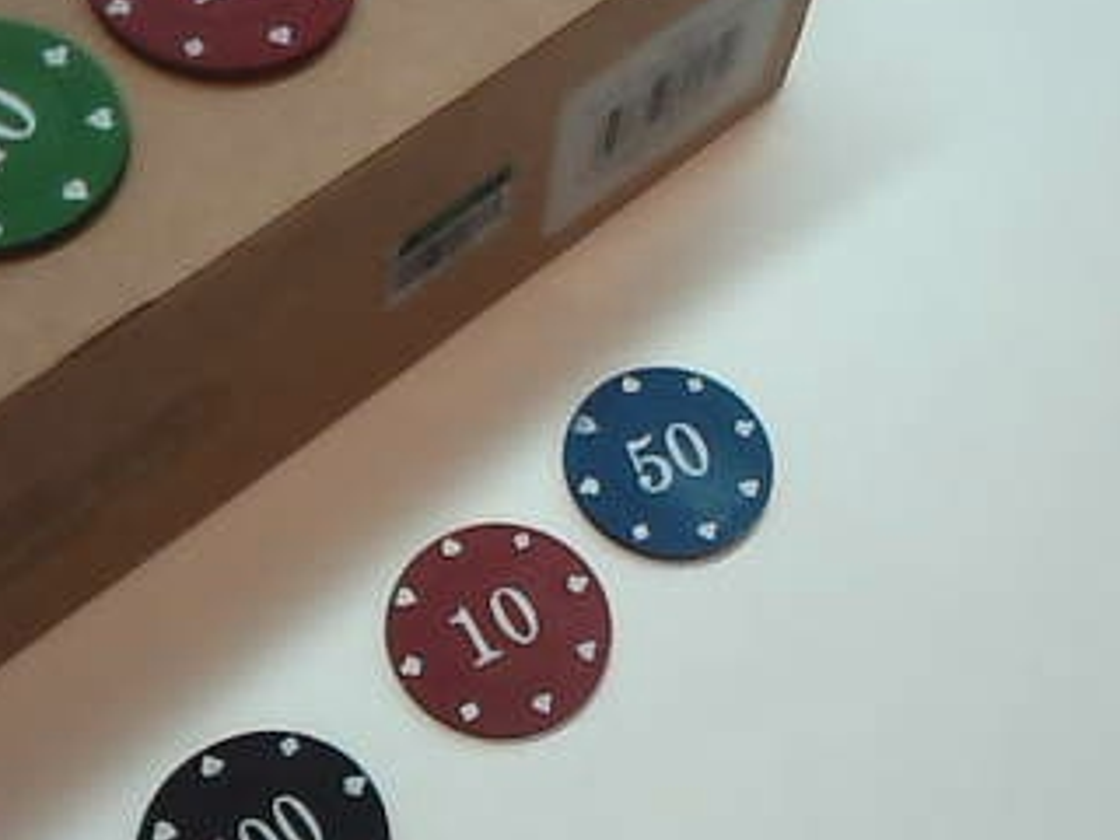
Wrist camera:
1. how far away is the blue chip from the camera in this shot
11.4 inches
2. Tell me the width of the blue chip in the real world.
1.5 inches
